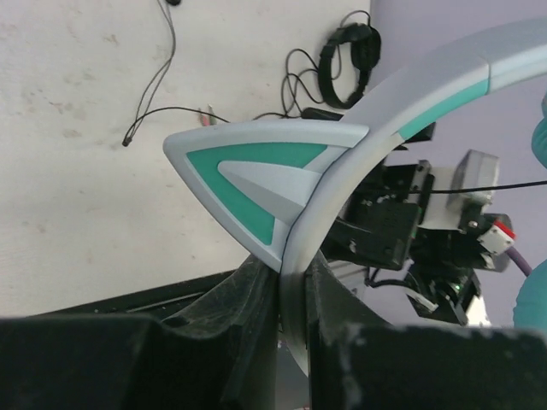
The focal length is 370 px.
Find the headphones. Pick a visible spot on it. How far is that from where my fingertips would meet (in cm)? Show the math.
Where the fingertips would meet: pixel (291, 251), depth ≈ 14.9 cm
Headphones: pixel (357, 34), depth ≈ 75.1 cm
Forward = object depth - fingertip depth = 75.1 - 14.9 = 60.2 cm
Right of the fingertips ≈ 11.5 cm
Down from the fingertips ≈ -37.4 cm
Total distance = √(forward² + right² + down²) = √(60.2² + 11.5² + (-37.4)²) = 71.8 cm
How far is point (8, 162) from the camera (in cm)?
41.7
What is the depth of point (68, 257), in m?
0.475
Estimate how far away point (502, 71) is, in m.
0.081
